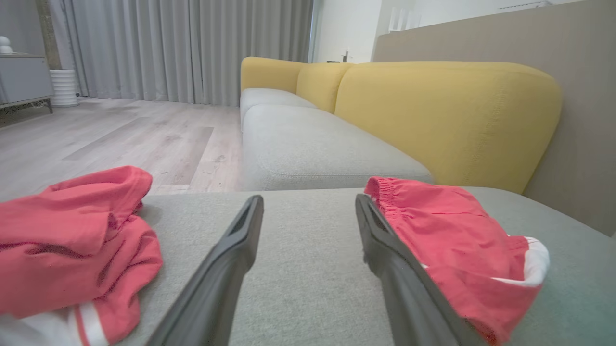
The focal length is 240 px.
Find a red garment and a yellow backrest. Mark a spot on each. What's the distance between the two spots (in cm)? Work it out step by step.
Red garment: pixel (486, 265), depth ≈ 19.8 cm
Yellow backrest: pixel (467, 114), depth ≈ 66.8 cm
Difference in the image plane ≈ 41.0 cm
Depth difference = 66.8 − 19.8 = 47.0 cm
Straight-line distance = √(difference in the image plane² + depth difference²) = √(41.0² + 47.0²) = 62.4 cm
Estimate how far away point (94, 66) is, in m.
2.714
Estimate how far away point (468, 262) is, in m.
0.198
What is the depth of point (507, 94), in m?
0.600
